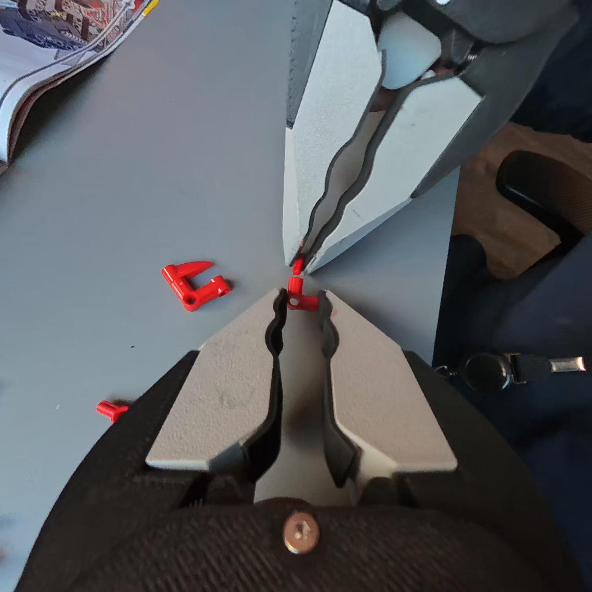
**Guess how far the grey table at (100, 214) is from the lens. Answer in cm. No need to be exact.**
15 cm

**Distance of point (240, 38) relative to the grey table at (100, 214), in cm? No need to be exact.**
17 cm

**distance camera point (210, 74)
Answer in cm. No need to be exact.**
21 cm

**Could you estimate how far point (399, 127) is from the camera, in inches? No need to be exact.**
5 in

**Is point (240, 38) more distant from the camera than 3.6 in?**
yep

